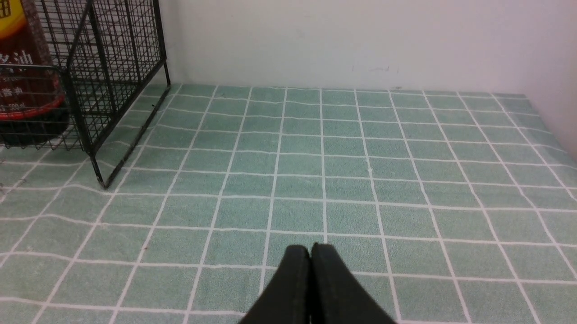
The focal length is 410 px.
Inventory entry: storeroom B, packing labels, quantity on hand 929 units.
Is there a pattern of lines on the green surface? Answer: Yes, there is.
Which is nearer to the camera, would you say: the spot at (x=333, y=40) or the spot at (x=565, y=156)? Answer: It's the spot at (x=565, y=156).
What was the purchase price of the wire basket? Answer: The photo cannot show that.
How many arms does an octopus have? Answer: An octopus has eight arms.
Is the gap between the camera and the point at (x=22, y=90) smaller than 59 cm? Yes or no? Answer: yes
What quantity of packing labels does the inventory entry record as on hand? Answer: The entry records 929 units of packing labels on hand.
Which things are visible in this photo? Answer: A black wire basket, a red and yellow object, a green surface with pale grid lines, a white wall, and a dark gripper.
